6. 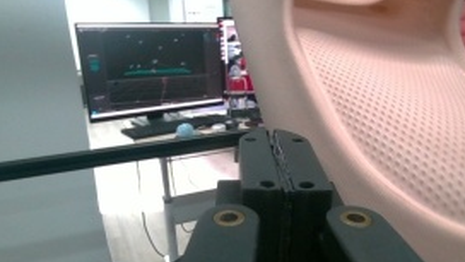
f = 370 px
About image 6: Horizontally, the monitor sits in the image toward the left.
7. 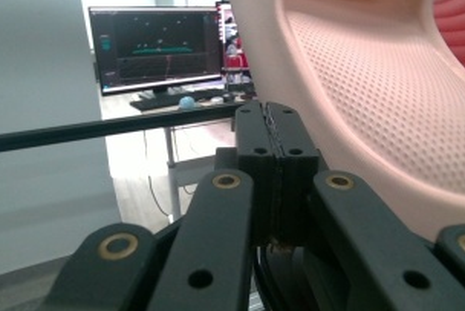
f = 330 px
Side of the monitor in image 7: left.
